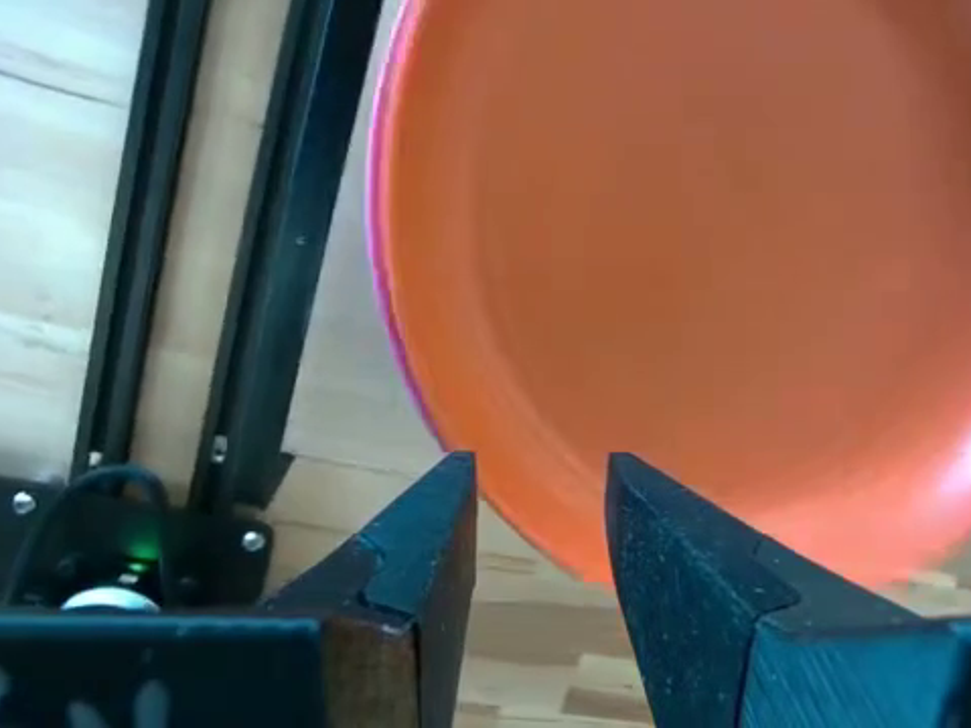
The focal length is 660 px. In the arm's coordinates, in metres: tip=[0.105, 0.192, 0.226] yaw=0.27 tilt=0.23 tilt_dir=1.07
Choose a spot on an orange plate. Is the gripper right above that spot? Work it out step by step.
Orange plate: pixel (763, 209)
Where the gripper would land: (438, 320)
Error right in the image: about 0.076 m
Error up in the image: about 0.049 m
Image right, in the arm's axes = (cos(yaw), sin(yaw)) = (cos(0.27), sin(0.27)) = (0.964, 0.267)
Image up, in the arm's axes = (-sin(yaw), cos(yaw)) = (-0.267, 0.964)
Move = error right * image right + error up * image up = 0.076 * (0.964, 0.267) + 0.049 * (-0.267, 0.964) = (0.060, 0.068) m
New position = tip + move = (0.105, 0.192) + (0.060, 0.068) = (0.165, 0.260) m
Distance to move = sqrt(0.060^2 + 0.068^2) = 0.091 m
Lined up (within 0.02 m)? 0.091 >= 0.02, so no
